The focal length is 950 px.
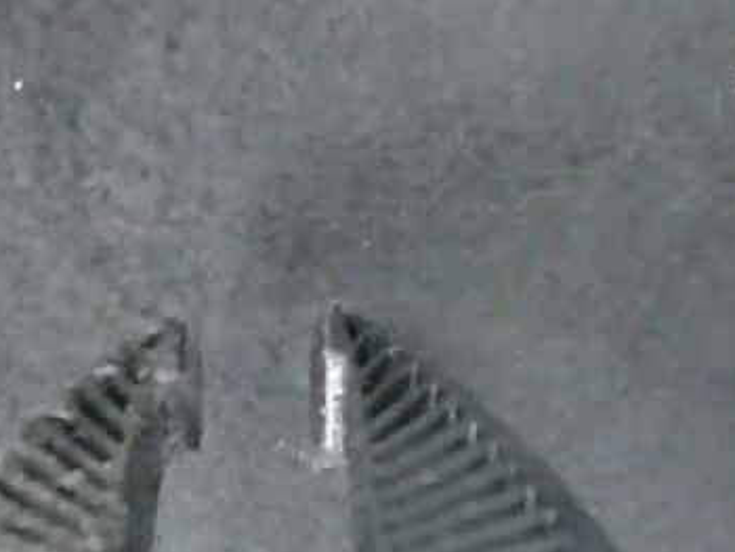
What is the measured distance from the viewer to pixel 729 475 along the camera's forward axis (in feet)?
0.502

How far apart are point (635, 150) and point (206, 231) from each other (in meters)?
0.059

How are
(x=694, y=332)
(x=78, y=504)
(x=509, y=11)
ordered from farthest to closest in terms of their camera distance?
(x=694, y=332), (x=509, y=11), (x=78, y=504)

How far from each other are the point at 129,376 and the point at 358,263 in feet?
0.125

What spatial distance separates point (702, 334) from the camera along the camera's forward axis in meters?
0.143

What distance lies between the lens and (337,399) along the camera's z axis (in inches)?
4.57

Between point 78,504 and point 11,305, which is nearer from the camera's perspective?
point 78,504

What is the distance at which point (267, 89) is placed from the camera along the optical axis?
12.3 centimetres

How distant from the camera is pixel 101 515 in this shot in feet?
0.300

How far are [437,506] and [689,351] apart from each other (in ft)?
0.208

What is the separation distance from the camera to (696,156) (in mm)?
132

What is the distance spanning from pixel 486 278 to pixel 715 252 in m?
0.032

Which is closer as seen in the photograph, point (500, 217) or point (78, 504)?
point (78, 504)

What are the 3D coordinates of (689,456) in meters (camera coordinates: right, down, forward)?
(0.048, 0.027, 0.151)

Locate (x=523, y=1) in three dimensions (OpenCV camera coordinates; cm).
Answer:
(2.0, -3.5, 12.2)

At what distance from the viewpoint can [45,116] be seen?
0.398 feet

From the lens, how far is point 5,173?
124 mm

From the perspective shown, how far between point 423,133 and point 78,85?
0.046 metres

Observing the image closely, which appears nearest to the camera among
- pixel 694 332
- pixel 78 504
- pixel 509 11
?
pixel 78 504

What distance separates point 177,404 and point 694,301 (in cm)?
7.5

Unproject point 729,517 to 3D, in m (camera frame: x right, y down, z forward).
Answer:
(0.055, 0.037, 0.156)

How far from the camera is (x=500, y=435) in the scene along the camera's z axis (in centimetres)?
10.3
